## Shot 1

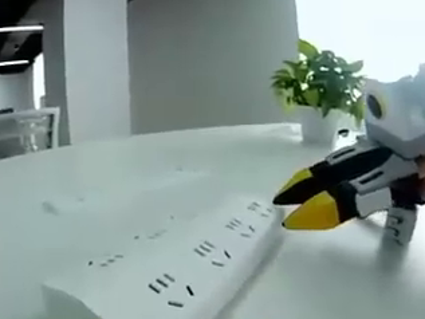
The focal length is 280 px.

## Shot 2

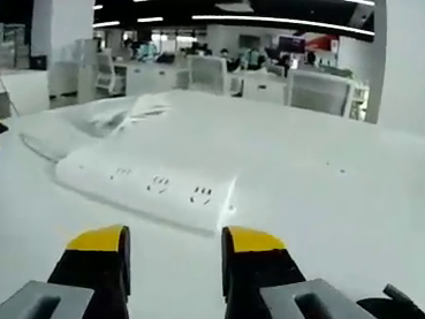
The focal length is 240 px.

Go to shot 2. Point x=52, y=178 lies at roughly 26.6 centimetres from the camera.
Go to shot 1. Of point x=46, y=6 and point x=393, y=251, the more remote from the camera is point x=46, y=6.
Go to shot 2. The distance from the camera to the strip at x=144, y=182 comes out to 24.6 centimetres.
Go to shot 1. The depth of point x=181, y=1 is 296.8 centimetres.
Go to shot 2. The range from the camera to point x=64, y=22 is 327.3 centimetres.
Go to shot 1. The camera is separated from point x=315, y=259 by 20.9 centimetres.
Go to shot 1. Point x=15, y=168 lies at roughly 53.2 centimetres from the camera.
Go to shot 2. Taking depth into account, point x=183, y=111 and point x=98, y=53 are 318.7 centimetres apart.
